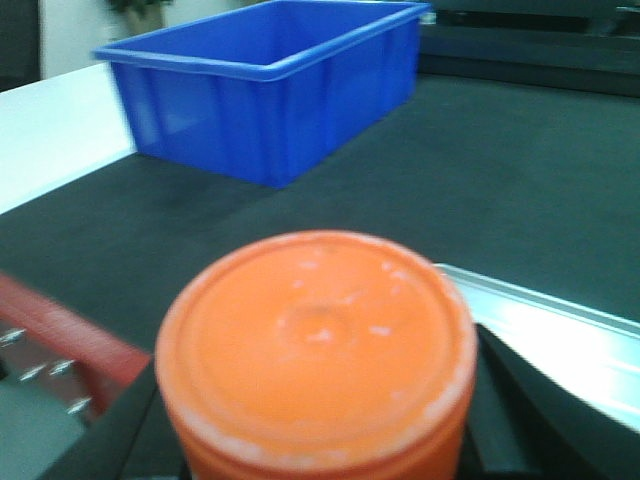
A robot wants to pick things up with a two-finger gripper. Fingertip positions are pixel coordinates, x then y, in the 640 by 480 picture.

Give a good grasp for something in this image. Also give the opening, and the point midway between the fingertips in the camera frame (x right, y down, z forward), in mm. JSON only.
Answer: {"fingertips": [[33, 396], [44, 362]], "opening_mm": 38, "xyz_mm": [-242, 135, 428]}

